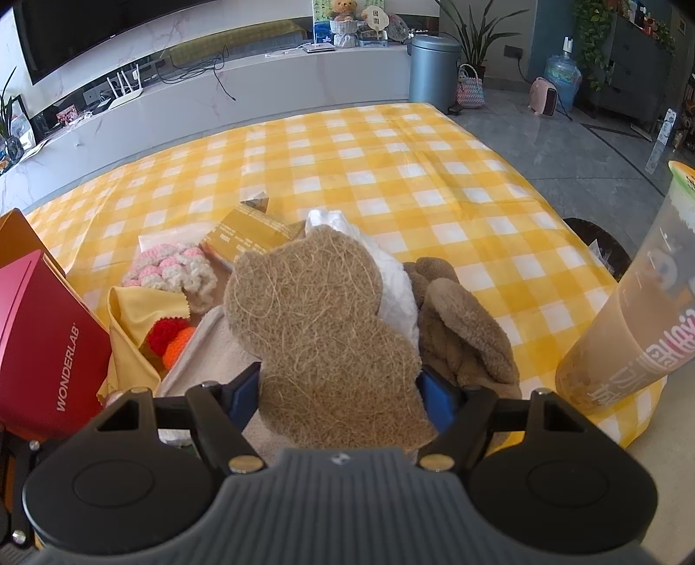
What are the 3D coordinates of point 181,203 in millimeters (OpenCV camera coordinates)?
(-186, -104, 333)

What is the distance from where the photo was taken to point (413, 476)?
0.052 m

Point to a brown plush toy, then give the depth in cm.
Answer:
(464, 330), 14.2 cm

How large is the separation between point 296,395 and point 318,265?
55 millimetres

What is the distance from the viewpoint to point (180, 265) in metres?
0.231

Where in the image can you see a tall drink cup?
[639,317]

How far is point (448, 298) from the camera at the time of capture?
0.479 ft

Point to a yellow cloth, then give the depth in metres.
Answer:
[134,313], 0.196 metres

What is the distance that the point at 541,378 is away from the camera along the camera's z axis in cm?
19.6

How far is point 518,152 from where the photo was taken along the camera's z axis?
1.130 meters

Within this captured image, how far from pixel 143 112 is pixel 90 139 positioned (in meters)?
0.337

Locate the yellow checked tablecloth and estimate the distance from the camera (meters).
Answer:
(391,165), 0.351 meters

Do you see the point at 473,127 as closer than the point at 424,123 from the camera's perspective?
No

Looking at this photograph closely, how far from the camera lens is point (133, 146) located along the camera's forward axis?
1251 mm

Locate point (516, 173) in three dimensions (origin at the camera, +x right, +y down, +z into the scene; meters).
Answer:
(0.219, -0.152, 0.350)

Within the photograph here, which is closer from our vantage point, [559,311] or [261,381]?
[261,381]

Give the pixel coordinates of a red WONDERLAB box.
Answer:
(47, 343)

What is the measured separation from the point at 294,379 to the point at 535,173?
1299 millimetres

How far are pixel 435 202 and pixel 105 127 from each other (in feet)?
5.421

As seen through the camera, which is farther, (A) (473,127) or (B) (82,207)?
(A) (473,127)

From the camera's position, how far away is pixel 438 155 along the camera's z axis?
36.5 centimetres

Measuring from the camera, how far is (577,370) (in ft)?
0.554
